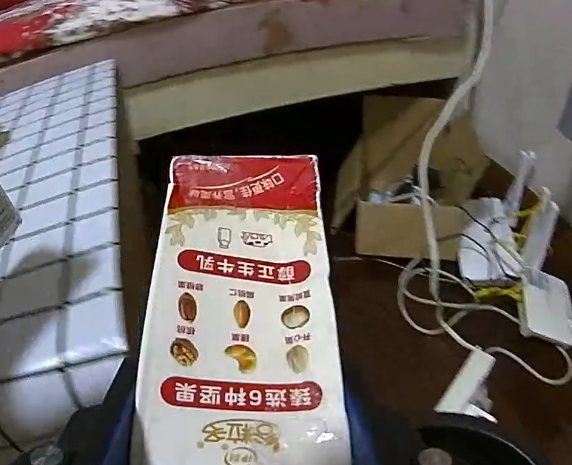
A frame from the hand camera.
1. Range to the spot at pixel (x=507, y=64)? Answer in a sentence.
Along the camera's viewing axis, the spot at pixel (x=507, y=64) is 83.1 cm out.
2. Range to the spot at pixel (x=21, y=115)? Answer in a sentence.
Along the camera's viewing axis, the spot at pixel (x=21, y=115) is 45.2 cm out.
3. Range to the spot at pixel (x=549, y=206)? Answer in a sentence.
Along the camera's viewing axis, the spot at pixel (x=549, y=206) is 68.5 cm out.
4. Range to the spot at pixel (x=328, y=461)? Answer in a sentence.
Along the camera's viewing axis, the spot at pixel (x=328, y=461) is 8.8 cm out.
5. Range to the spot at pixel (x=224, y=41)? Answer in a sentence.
Along the camera's viewing axis, the spot at pixel (x=224, y=41) is 69.1 cm out.
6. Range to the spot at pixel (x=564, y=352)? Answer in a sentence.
Along the camera's viewing axis, the spot at pixel (x=564, y=352) is 64.3 cm out.
